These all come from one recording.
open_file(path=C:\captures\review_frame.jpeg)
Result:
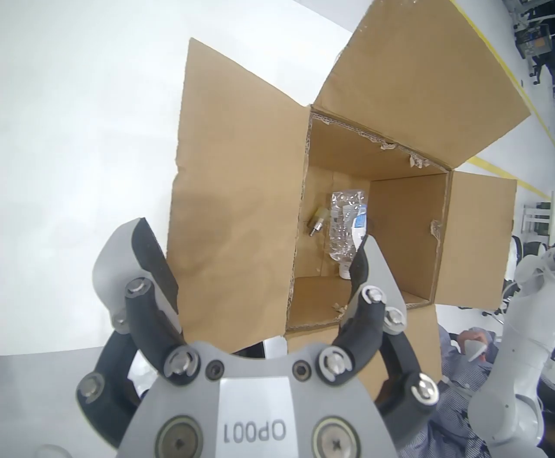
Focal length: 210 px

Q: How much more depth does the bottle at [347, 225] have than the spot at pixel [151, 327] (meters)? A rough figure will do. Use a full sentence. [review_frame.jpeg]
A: The bottle at [347, 225] is farther from the camera than the spot at pixel [151, 327] by 0.33 m.
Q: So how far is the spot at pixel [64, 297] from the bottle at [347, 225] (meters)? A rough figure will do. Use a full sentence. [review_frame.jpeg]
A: The spot at pixel [64, 297] and the bottle at [347, 225] are 0.45 m apart.
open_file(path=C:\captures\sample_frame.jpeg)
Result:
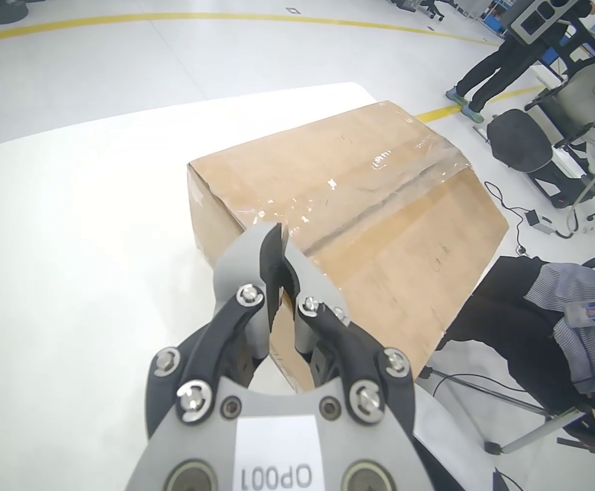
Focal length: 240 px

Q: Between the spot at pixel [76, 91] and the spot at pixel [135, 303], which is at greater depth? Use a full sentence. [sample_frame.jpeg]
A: Out of the spot at pixel [76, 91] and the spot at pixel [135, 303], the one further from the camera is the spot at pixel [76, 91].
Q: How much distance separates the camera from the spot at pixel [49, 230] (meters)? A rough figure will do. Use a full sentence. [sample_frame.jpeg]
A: Measured from the camera, the spot at pixel [49, 230] is 0.27 m away.
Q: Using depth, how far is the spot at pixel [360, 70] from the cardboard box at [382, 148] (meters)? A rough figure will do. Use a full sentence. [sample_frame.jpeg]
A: Taking depth into account, the spot at pixel [360, 70] and the cardboard box at [382, 148] are 2.48 m apart.
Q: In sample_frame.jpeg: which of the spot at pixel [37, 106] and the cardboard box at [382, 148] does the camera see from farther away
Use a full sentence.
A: Between the spot at pixel [37, 106] and the cardboard box at [382, 148], the greater distance from the camera belongs to the spot at pixel [37, 106].
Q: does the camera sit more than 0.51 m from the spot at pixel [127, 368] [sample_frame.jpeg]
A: no
